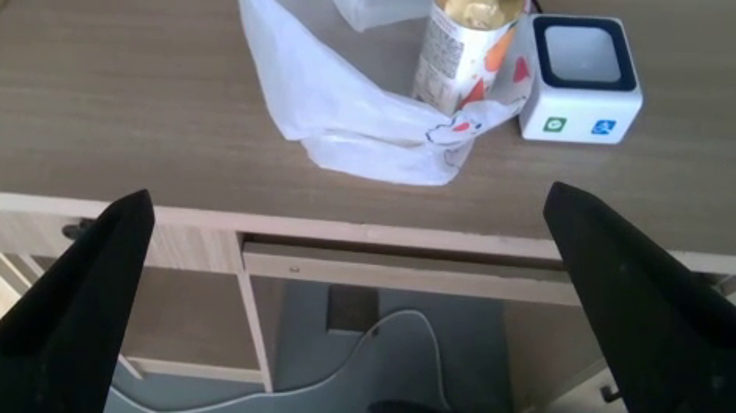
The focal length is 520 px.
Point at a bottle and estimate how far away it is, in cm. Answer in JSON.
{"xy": [477, 7], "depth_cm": 38.8}
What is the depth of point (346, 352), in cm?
109.4
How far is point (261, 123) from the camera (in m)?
0.504
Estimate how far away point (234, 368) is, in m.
0.967
